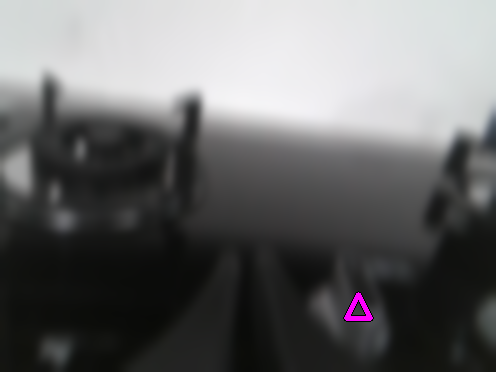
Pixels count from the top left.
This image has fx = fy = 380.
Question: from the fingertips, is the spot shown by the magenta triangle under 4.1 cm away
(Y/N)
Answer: N

